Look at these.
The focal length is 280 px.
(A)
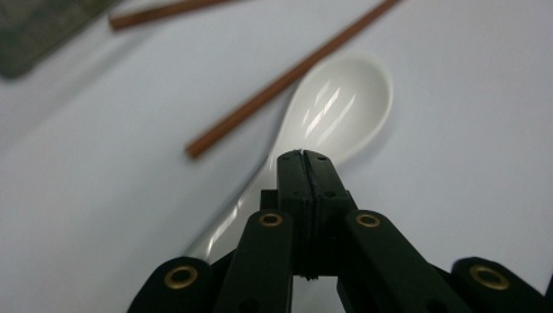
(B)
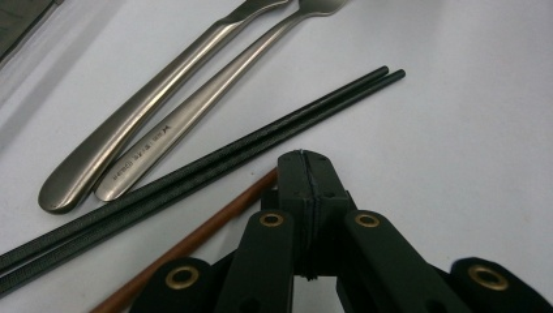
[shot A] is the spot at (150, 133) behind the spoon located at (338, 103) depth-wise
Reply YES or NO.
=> YES
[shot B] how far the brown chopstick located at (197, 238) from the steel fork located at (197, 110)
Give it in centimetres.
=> 5.3
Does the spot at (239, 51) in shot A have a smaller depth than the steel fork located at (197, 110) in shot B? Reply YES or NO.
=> NO
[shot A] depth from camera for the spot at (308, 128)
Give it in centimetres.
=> 10.9
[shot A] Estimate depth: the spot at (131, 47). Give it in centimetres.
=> 15.5
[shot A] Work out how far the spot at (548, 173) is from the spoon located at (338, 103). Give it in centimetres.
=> 10.8
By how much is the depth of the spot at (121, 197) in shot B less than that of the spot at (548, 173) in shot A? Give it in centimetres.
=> 2.4
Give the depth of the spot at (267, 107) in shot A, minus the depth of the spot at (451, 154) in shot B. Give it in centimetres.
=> 2.5
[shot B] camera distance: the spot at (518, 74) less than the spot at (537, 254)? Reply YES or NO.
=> NO
